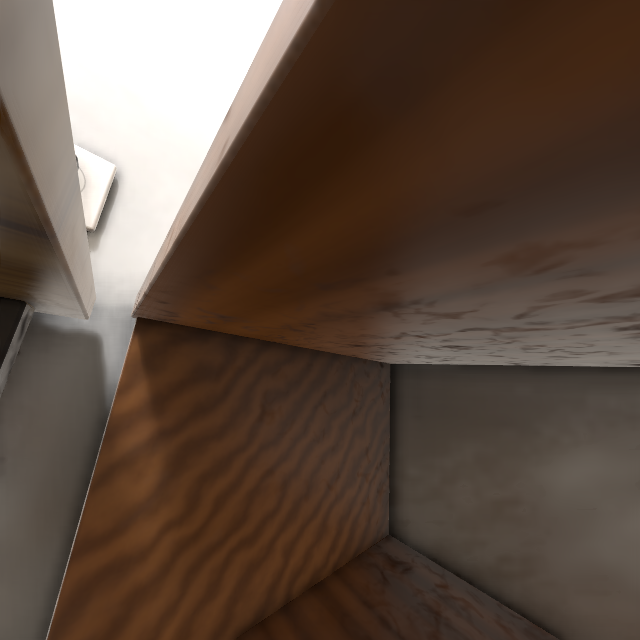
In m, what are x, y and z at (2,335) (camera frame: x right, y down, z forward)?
(-0.214, 0.010, 0.157)

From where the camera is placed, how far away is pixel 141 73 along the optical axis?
0.298 m

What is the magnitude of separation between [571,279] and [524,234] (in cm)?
4.7

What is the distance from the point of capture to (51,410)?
214mm

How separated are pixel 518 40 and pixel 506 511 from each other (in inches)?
21.19

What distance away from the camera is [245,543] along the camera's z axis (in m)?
0.284

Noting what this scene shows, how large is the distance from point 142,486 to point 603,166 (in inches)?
13.80

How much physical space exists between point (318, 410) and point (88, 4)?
593mm

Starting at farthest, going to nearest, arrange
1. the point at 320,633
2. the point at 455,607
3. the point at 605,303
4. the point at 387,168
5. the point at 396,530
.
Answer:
the point at 396,530
the point at 455,607
the point at 320,633
the point at 605,303
the point at 387,168

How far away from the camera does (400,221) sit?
6.8 cm

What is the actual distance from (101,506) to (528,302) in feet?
1.178

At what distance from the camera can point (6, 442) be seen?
7.69 inches

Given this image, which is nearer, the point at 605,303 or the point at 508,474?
the point at 605,303

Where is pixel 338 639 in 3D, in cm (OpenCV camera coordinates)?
(2.2, 37.3, 27.2)

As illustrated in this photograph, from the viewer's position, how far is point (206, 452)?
26.8 cm

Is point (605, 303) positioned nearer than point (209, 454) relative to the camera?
Yes

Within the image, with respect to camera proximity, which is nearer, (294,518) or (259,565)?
(259,565)

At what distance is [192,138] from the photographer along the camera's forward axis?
33.2cm

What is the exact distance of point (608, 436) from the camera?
0.306 metres

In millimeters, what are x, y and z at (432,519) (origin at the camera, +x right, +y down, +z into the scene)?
(208, 369, 430)

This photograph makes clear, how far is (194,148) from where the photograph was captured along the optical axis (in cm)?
33.2

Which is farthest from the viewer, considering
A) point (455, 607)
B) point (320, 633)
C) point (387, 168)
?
point (455, 607)

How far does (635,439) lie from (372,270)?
1.485 feet
